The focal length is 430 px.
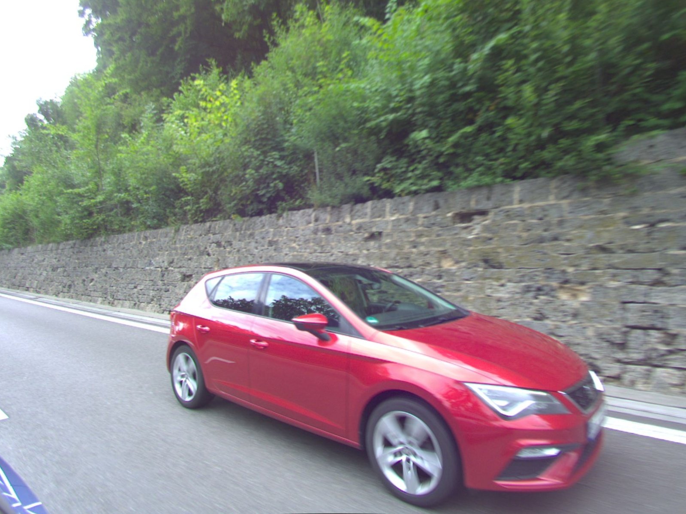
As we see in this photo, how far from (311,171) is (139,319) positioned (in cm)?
638

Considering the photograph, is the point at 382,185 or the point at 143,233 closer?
the point at 382,185

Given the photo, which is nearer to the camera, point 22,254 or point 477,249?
point 477,249

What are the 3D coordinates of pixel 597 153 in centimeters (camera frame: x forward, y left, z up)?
(512, -303, 120)

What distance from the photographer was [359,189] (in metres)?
7.81

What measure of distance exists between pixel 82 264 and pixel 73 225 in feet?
6.77

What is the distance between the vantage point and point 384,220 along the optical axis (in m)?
7.22

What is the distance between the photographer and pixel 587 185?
5.33m

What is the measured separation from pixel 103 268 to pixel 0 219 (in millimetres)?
19523

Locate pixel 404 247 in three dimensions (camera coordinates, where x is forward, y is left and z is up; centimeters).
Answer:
(682, -98, 15)

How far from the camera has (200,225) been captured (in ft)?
37.1

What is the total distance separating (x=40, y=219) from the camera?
21.4 metres

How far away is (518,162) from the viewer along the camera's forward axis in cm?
597

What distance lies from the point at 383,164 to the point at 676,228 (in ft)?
13.4

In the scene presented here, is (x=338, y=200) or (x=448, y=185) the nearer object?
(x=448, y=185)

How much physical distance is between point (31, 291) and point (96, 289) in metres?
8.74

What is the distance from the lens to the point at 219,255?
1029cm

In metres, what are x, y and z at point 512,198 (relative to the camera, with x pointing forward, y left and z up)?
(5.94, -2.34, 0.78)

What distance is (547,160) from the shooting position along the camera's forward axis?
6.07 meters

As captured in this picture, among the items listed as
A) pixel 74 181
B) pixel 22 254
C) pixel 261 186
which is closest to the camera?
pixel 261 186

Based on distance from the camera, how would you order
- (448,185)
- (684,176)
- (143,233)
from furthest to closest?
1. (143,233)
2. (448,185)
3. (684,176)

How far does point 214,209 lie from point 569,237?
907cm

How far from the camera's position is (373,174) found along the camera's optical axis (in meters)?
7.76
